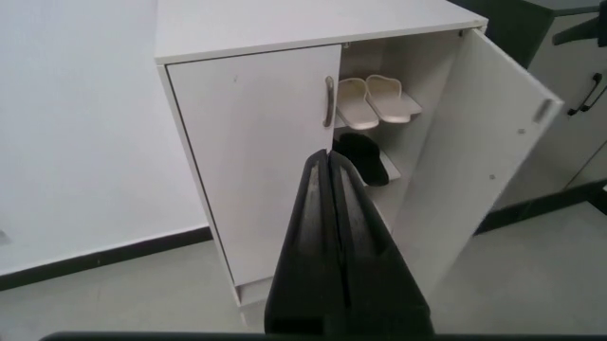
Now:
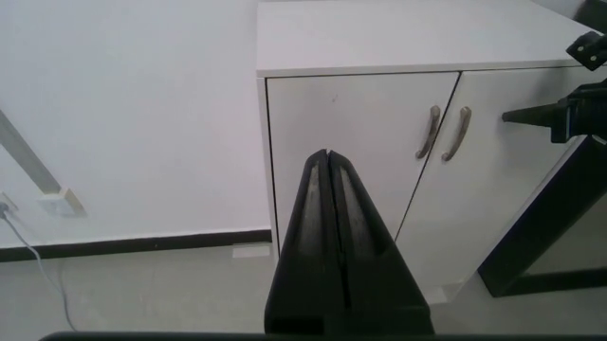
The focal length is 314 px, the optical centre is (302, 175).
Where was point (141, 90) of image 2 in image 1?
[53, 98]
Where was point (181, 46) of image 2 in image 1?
[89, 50]
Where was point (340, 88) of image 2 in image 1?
[237, 69]
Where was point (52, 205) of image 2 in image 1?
out of view
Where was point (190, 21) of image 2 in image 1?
[94, 23]
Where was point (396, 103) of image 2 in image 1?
[293, 78]
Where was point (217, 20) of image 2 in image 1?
[123, 20]
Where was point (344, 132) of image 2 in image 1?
[252, 109]
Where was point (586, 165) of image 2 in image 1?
hidden
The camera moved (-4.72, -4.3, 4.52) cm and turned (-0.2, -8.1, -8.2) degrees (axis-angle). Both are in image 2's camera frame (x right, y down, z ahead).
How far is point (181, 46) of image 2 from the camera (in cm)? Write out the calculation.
In image 1: (89, 50)
Lens distortion: small
Corrected for the turn = (89, 50) rotated by (0.2, 8.1, 8.2) degrees = (166, 34)
Disparity in x = 166 - 181 = -15 px
Pixels from centre = 166 - 302 = -136 px
Depth = (focal length * move right - pixels from centre * move ahead) / disparity = (314 * (-4.72) - (-136) * 4.52) / (-15) = (-1482.08 - (-614.72)) / (-15) = -867.36 / (-15) = 57.8 cm
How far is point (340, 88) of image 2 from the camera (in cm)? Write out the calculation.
In image 1: (237, 69)
Lens distortion: small
Corrected for the turn = (237, 69) rotated by (0.2, 8.1, 8.2) degrees = (298, 65)
Disparity in x = 298 - 340 = -42 px
Pixels from centre = 298 - 302 = -4 px
Depth = (focal length * move right - pixels from centre * move ahead) / disparity = (314 * (-4.72) - (-4) * 4.52) / (-42) = (-1482.08 - (-18.08)) / (-42) = -1464 / (-42) = 34.9 cm
